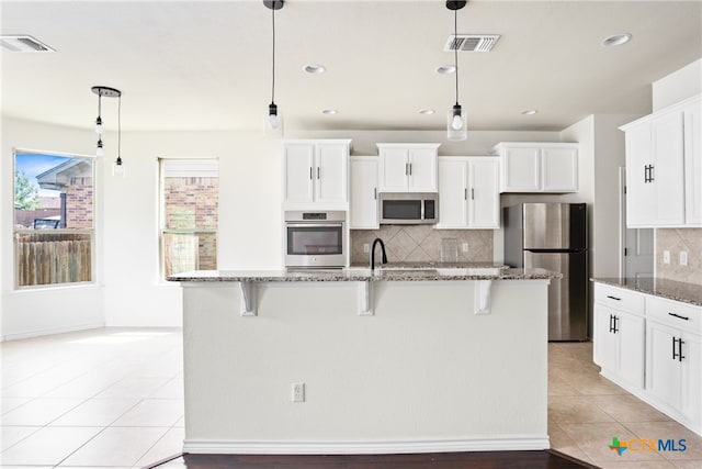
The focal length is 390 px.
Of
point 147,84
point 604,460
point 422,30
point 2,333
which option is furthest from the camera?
point 2,333

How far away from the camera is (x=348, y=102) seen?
4.00m

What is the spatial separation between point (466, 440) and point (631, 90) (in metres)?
3.55

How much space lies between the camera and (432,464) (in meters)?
2.13

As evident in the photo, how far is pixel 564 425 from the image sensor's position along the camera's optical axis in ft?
8.37

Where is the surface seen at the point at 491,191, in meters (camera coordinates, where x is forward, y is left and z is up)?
(4.78, -1.74, 0.53)

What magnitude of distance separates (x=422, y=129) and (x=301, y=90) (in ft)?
6.34

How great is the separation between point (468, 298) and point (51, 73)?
3.80 m

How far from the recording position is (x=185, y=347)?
2.24 m

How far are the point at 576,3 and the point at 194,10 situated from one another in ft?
7.49

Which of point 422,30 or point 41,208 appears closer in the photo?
point 422,30

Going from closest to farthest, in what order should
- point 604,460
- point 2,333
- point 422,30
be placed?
point 604,460
point 422,30
point 2,333

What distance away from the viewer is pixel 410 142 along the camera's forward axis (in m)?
5.08

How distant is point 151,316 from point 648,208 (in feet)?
18.8

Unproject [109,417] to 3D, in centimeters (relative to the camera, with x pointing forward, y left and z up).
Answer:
(271, 169, -128)

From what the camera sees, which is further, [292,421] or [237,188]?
[237,188]

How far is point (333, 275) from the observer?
7.11 ft

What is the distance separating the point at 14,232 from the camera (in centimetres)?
476

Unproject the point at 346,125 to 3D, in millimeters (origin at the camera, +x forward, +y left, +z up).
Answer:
(4867, 62, 1364)

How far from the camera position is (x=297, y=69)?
3.18m

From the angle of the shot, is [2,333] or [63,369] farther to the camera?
[2,333]

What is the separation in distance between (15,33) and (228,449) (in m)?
3.05

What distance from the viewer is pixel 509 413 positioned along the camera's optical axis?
7.41 feet
